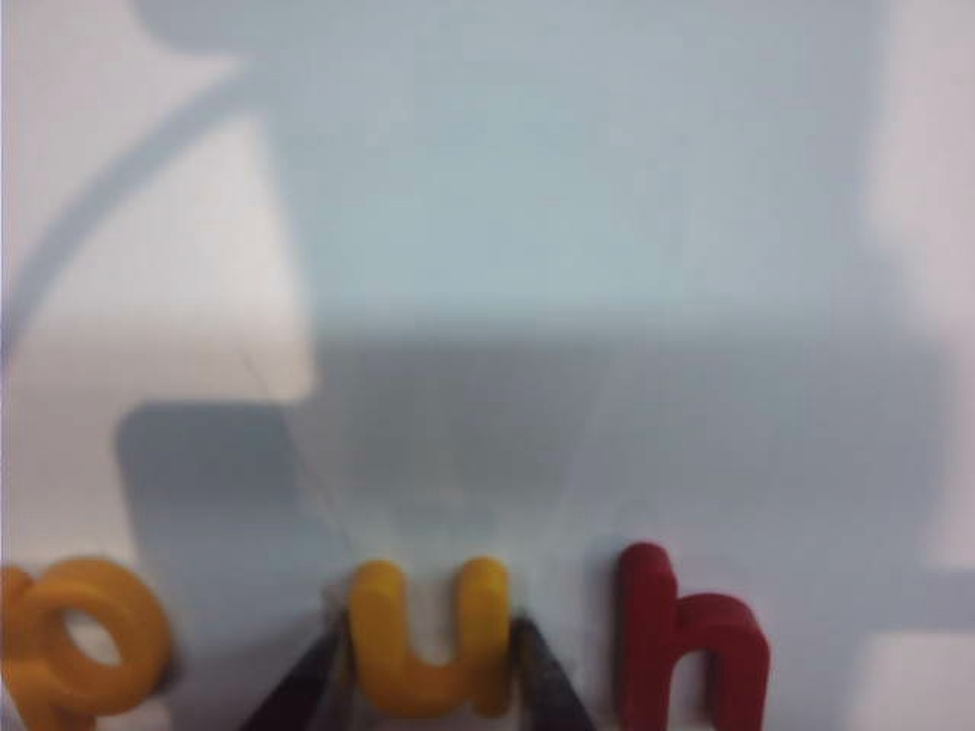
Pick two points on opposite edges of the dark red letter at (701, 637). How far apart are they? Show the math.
Physical span ≈ 2.0 cm
Edge pixels: (617, 637), (764, 637)
Apparent span = 764 - 617 = 147 px
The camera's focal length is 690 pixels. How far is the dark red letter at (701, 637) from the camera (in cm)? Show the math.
Depth = focal length × physical span / apparent span = 690 × 2.0 / 147 = 9.4 cm
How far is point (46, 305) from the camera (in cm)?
8.5
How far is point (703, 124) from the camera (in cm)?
7.8
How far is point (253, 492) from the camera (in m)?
0.094
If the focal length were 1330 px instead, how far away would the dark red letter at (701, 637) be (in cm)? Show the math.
Depth = focal length × physical span / apparent span = 1330 × 2.0 / 147 = 18.1 cm
